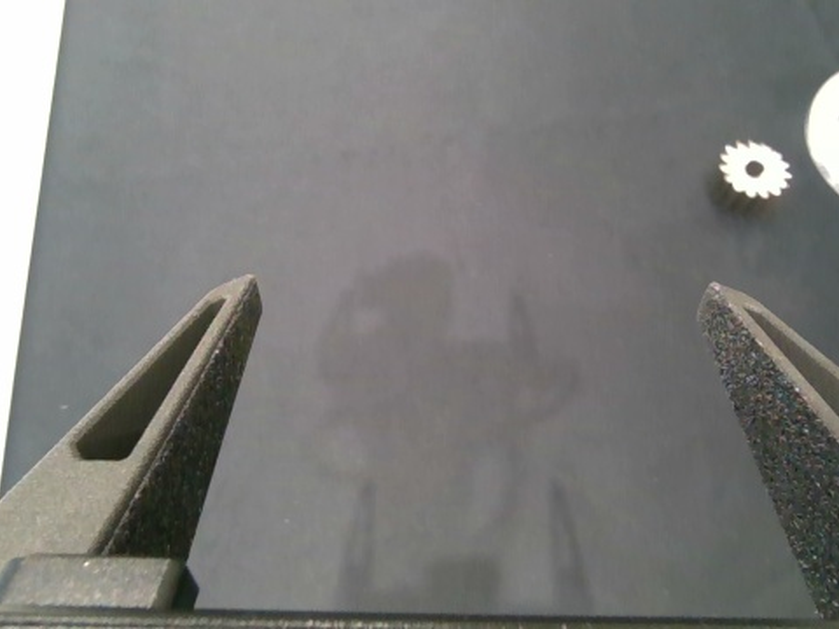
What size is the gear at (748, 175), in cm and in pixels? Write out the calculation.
Real size ≈ 4.4 cm
Edges: (721, 175), (790, 175)
Apparent size = 790 - 721 = 69 px
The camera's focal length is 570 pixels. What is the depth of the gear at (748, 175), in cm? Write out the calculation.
Depth = focal length × real size / apparent size = 570 × 4.4 / 69 = 36.3 cm
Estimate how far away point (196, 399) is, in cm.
8.9
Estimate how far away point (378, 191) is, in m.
0.40
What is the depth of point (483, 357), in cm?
35.1
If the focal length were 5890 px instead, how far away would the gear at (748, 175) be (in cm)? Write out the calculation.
Depth = focal length × real size / apparent size = 5890 × 4.4 / 69 = 375.6 cm
